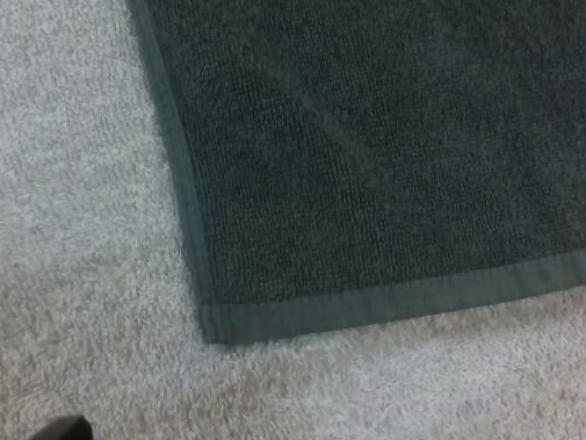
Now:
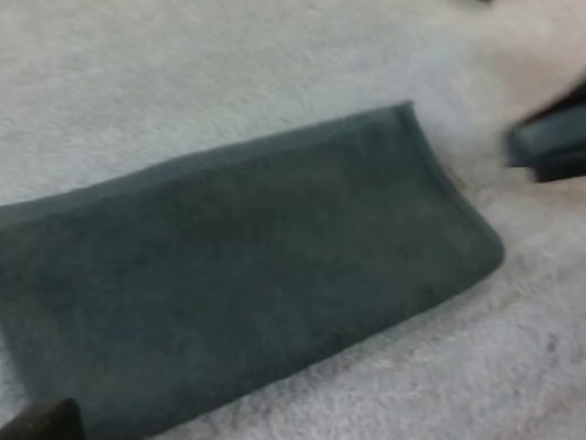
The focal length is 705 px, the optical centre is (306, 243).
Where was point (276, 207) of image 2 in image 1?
out of view
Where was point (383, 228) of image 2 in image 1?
out of view
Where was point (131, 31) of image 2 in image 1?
out of view
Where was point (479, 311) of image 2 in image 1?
out of view
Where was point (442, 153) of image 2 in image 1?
out of view
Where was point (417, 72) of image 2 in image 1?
out of view
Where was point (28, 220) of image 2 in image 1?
out of view
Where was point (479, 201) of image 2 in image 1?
out of view
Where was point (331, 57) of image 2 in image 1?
out of view
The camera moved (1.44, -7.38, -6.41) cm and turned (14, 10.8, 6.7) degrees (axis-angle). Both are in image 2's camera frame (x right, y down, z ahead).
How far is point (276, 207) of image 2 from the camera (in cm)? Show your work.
Same point in image 1: out of view, so can't triangulate
Estimated depth: about 34.8 cm
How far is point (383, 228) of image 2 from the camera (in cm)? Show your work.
Same point in image 1: out of view, so can't triangulate
Estimated depth: about 36.7 cm
